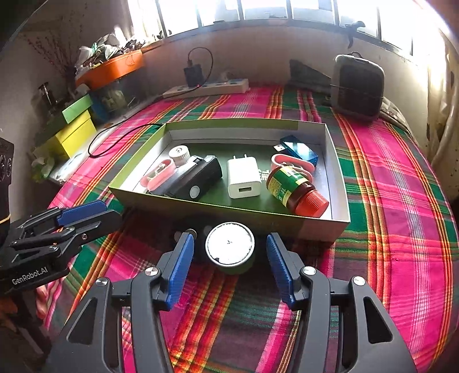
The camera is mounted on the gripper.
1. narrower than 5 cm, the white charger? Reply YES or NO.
YES
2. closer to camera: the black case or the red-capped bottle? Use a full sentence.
Of the two, the black case and the red-capped bottle, the one nearest the camera is the red-capped bottle.
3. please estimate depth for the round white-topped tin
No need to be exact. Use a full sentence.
From the lens, the round white-topped tin is about 12 cm away.
